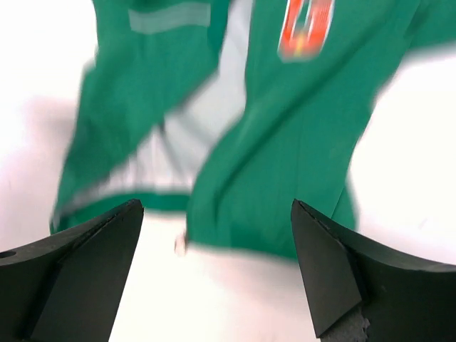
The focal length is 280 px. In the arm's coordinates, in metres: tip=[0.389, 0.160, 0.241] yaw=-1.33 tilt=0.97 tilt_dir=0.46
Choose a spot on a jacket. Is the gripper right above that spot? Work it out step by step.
Jacket: at (300, 156)
Spot straight below the gripper: (273, 196)
Error right in the picture ≈ 0.032 m
Error up in the picture ≈ 0.048 m
Picture right, in the arm's axes = (cos(yaw), sin(yaw)) = (cos(-1.33), sin(-1.33)) = (0.238, -0.971)
Picture up, in the arm's axes = (-sin(yaw), cos(yaw)) = (0.971, 0.238)
Move = error right × picture right + error up × picture up = 0.032 × (0.238, -0.971) + 0.048 × (0.971, 0.238) = (0.054, -0.020) m
New position = tip + move = (0.389, 0.160) + (0.054, -0.020) = (0.443, 0.140) m
Distance to move = √(0.054² + (-0.020)²) = 0.058 m
Lined up (within 0.02 m)? 0.058 ≥ 0.02, so no
